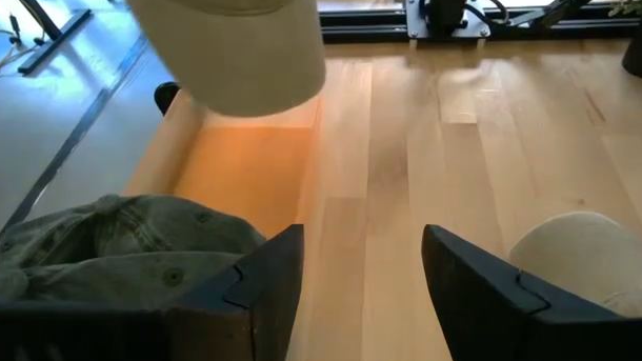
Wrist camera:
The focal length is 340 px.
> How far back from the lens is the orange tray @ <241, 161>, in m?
0.441 m
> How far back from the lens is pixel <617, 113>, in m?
0.423 m
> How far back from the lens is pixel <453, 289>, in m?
0.082 m
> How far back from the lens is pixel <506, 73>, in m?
0.492 m
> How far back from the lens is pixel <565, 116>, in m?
0.431 m
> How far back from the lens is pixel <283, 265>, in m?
0.077 m
